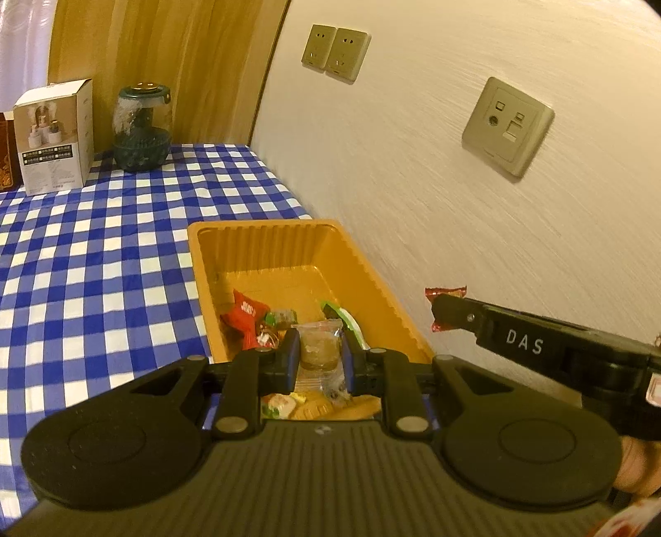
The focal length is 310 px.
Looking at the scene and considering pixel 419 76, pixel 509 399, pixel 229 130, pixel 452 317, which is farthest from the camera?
pixel 229 130

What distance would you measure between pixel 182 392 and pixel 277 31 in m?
0.730

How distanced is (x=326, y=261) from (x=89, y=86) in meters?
0.544

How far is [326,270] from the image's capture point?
436mm

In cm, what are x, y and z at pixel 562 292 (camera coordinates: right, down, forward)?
(23.8, 3.1, 23.4)

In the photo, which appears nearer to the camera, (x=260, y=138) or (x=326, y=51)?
(x=326, y=51)

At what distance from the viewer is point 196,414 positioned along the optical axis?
7.2cm

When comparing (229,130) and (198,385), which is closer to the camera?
(198,385)

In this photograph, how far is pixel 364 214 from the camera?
1.480 feet

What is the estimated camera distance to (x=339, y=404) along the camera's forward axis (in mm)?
288

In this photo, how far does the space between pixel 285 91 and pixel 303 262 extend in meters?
0.382

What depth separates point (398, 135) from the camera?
375mm

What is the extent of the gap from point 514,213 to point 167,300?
39.6 centimetres

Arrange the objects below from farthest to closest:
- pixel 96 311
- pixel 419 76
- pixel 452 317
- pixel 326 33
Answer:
1. pixel 326 33
2. pixel 419 76
3. pixel 96 311
4. pixel 452 317

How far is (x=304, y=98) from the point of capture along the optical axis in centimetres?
52.6

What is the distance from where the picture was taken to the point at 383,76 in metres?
0.372

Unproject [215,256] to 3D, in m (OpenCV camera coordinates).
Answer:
(-0.132, -0.006, 0.371)

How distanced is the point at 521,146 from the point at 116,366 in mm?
459

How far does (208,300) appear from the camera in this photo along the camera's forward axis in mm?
271

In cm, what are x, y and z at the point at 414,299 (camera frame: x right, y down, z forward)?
(12.4, 5.1, 39.7)

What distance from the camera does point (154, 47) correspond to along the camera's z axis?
43.4 cm

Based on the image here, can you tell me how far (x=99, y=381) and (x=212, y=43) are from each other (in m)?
0.635

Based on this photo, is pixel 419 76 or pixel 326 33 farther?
pixel 326 33
